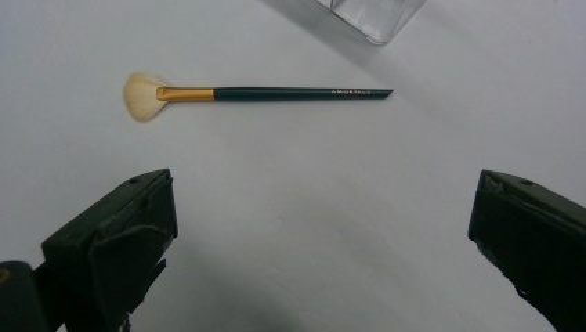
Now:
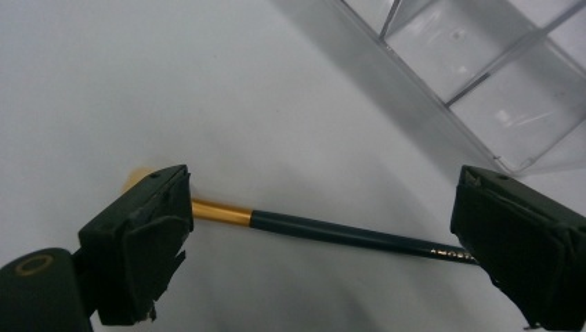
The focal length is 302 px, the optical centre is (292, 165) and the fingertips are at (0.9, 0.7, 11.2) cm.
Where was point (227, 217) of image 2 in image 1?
[197, 96]
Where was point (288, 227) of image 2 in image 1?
[239, 94]
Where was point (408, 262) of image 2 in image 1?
[323, 106]
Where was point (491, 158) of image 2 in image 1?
[363, 37]
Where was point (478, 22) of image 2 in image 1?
out of view
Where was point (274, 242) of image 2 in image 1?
[232, 109]
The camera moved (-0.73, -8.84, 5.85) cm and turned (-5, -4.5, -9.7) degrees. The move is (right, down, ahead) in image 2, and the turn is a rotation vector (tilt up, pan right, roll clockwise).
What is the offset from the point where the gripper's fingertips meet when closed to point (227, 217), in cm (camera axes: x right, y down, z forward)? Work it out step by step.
Same point in image 1: (197, 96)
Lens distortion: small
Without the rotation = (197, 96) rotated by (5, 4.5, 9.7) degrees = (235, 56)
Disparity in y = 56 − 217 = -161 px
Pixels from centre = 56 − 165 = -109 px
Depth = (focal length × move down − pixels from centre × move ahead) / disparity = (302 × (-8.84) − (-109) × 5.85) / (-161) = (-2669.68 − (-637.65)) / (-161) = -2032.03 / (-161) = 12.6 cm
Right of the camera = (x − centre x) × depth / focal length = (227 − 292) × 12.6 / 302 = -2.7 cm
Down from the camera = (y − centre y) × depth / focal length = (217 − 165) × 12.6 / 302 = 2.2 cm
From the fingertips = (right, down, depth) − fingertips = (-2.7, 2.2, 12.6) − (0.9, 0.7, 11.2) = (-3.6, 1.5, 1.4) cm
Between the fingers? no
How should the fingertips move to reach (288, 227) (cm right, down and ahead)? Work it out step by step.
Same point in image 1: (239, 94)
Lens distortion: small
Without the rotation = (239, 94) rotated by (5, 4.5, 9.7) degrees = (277, 60)
Disparity in y = 60 − 227 = -167 px
Pixels from centre = 60 − 165 = -105 px
Depth = (focal length × move down − pixels from centre × move ahead) / disparity = (302 × (-8.84) − (-105) × 5.85) / (-167) = (-2669.68 − (-614.25)) / (-167) = -2055.43 / (-167) = 12.3 cm
Right of the camera = (x − centre x) × depth / focal length = (288 − 292) × 12.3 / 302 = -0.2 cm
Down from the camera = (y − centre y) × depth / focal length = (227 − 165) × 12.3 / 302 = 2.5 cm
From the fingertips = (right, down, depth) − fingertips = (-0.2, 2.5, 12.3) − (0.9, 0.7, 11.2) = (-1.1, 1.8, 1.1) cm
Between the fingers? no
